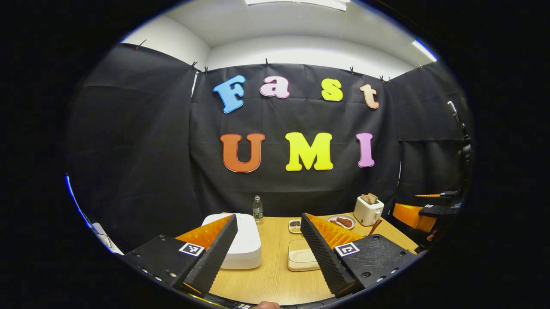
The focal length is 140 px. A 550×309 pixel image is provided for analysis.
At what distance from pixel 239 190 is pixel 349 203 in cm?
80.5

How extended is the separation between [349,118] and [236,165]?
34.27 inches

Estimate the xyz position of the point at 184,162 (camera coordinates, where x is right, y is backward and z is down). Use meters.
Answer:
(-0.654, -0.845, 0.049)

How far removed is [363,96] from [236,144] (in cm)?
104.6

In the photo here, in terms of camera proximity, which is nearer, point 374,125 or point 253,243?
point 253,243

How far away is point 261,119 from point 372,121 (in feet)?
2.718

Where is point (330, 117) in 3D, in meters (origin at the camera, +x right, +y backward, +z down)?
(0.390, -0.865, -0.305)

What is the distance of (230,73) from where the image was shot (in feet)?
2.963

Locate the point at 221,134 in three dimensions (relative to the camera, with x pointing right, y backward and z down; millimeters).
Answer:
(-376, -905, -172)

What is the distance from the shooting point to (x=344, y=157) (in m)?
0.859

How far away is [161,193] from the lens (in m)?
0.629

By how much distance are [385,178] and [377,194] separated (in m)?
0.159

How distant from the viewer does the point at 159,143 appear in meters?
0.664

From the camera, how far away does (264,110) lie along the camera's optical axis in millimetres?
899

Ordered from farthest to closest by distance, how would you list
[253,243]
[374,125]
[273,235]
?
[374,125] → [273,235] → [253,243]

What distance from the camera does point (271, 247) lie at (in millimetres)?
499

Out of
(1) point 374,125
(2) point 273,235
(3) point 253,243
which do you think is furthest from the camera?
(1) point 374,125

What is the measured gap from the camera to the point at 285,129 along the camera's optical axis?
892 mm

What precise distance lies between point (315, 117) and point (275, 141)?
33.4cm

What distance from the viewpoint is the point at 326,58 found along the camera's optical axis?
843mm

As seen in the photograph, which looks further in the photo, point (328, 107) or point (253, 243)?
point (328, 107)

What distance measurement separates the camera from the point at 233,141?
896 millimetres

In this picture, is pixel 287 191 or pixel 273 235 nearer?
pixel 273 235
